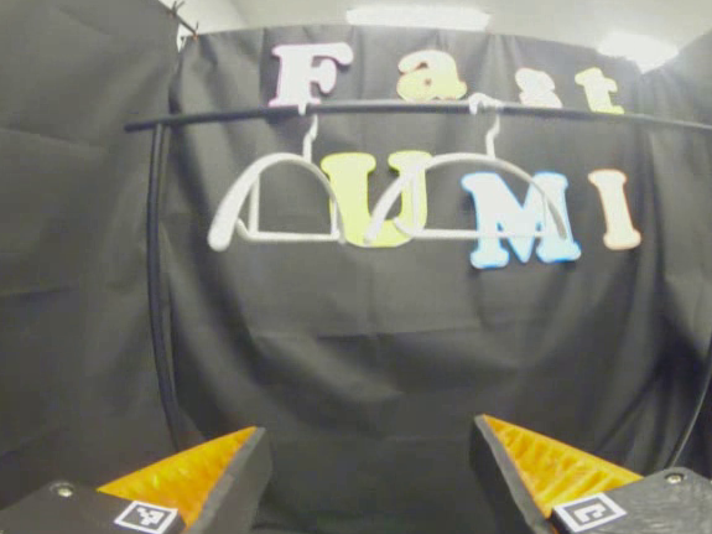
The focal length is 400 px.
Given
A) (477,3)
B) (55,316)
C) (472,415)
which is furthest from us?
(477,3)

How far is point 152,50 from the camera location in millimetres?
988

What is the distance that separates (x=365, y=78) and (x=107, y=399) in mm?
1326

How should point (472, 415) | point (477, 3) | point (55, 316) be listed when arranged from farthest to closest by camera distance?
point (477, 3)
point (472, 415)
point (55, 316)

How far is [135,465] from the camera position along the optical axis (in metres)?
0.837

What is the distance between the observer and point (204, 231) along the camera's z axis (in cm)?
107.0

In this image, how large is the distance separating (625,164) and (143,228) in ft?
5.157

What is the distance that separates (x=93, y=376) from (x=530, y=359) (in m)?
1.160

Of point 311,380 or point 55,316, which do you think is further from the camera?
point 311,380

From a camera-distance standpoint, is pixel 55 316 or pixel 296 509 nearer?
pixel 55 316

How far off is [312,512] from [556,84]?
6.043 ft

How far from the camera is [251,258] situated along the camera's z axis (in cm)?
107.9

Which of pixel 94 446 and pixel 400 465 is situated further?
pixel 400 465

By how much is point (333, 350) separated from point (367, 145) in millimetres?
687

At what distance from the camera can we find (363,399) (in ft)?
3.365

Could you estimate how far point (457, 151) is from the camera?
113.5cm

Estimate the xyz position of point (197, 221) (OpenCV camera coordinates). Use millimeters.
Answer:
(-458, -142, 1071)

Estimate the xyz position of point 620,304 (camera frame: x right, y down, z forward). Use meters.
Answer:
(0.854, 0.160, 1.075)

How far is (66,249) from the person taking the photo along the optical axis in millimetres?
744

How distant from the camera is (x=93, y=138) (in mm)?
801

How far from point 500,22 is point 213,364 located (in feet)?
10.843

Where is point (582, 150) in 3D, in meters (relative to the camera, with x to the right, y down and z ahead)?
(0.757, -0.420, 1.109)

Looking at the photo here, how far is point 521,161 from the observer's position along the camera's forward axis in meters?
1.110
